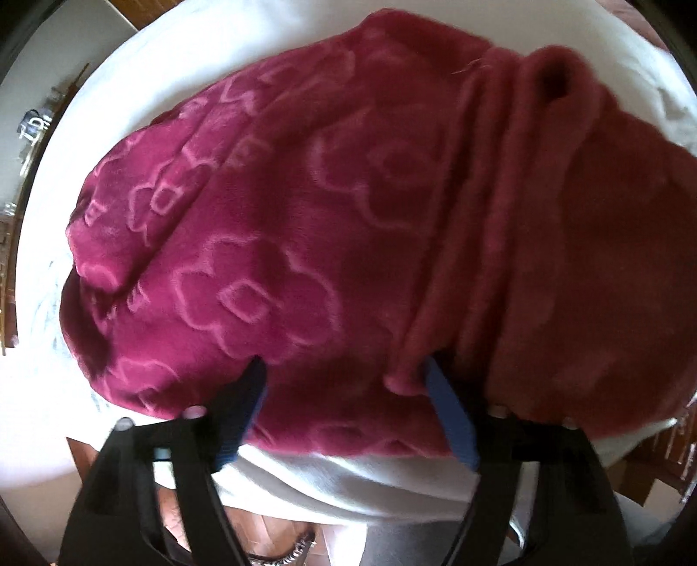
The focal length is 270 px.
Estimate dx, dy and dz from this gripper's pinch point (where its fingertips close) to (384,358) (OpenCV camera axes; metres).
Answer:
(0.019, 0.001, 0.003)

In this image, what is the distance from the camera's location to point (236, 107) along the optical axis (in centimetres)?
14.7

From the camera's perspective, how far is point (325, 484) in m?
0.152

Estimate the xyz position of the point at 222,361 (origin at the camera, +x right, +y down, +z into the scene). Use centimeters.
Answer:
(-7.4, 4.4, 14.6)

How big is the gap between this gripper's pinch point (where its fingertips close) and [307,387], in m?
0.029

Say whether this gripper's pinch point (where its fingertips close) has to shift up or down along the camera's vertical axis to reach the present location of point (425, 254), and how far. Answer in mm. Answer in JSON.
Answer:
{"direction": "up", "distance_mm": 50}

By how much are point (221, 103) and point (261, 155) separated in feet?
0.261

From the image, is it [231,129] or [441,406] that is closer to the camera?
[441,406]

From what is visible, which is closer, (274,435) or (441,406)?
(441,406)

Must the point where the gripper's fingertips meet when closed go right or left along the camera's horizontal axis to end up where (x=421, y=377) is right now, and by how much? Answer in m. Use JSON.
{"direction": "right", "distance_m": 0.036}

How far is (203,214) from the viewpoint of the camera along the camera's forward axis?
0.437ft

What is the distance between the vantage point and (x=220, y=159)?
5.89 inches

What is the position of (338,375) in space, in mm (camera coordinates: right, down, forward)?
(-4, 46, 135)

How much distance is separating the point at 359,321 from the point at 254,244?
0.221 feet

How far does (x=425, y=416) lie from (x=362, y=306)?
6.7cm

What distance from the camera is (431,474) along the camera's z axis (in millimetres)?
139

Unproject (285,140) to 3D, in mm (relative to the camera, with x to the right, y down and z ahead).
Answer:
(-34, -81, 131)

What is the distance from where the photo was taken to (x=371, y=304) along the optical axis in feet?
0.437

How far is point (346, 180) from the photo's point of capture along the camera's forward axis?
0.418ft

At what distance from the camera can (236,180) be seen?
13.2 cm

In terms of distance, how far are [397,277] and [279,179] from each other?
7.9cm

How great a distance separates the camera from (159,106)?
0.208 m

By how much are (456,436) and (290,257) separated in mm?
110

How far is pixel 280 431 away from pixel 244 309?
0.236 feet
